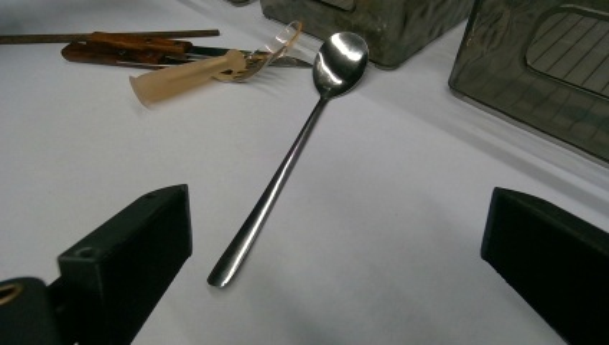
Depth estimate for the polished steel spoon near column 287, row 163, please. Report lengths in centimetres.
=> 17.4 cm
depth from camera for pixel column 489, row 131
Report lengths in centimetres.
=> 17.6 cm
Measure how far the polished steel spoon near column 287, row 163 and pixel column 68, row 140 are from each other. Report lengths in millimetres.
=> 151 mm
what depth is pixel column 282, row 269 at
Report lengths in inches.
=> 5.4 in
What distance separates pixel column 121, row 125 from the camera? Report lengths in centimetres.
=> 21.0 cm
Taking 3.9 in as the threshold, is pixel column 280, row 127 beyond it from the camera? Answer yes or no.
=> Yes
